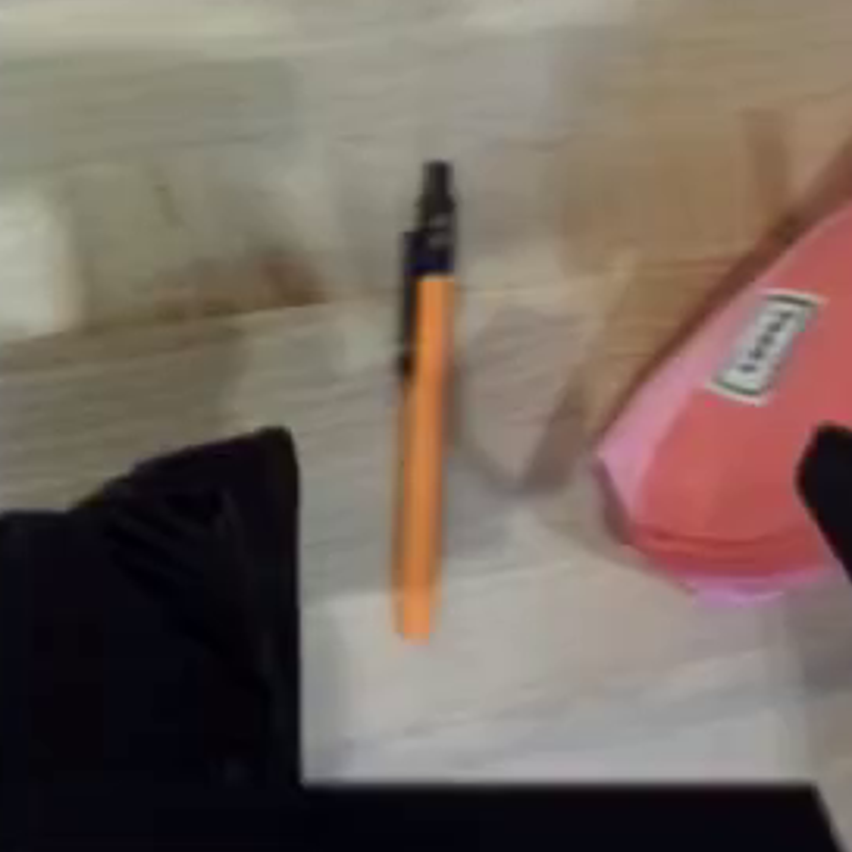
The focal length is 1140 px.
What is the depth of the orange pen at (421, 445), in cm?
34.5
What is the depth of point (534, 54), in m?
0.347
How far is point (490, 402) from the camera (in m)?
0.357
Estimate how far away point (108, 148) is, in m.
0.317
